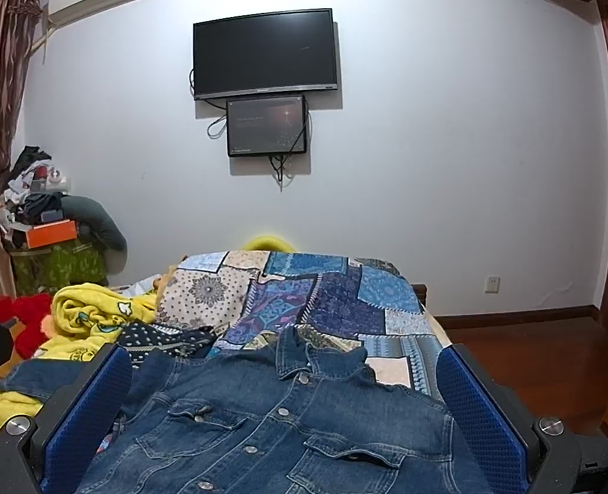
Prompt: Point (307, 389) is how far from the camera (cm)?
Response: 56.8

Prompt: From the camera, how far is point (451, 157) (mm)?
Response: 1692

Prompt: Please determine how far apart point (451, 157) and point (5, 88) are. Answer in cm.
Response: 263.8

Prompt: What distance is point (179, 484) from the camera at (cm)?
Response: 31.3

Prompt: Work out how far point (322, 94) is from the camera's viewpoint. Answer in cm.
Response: 167.4

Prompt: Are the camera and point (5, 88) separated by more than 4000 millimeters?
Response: no

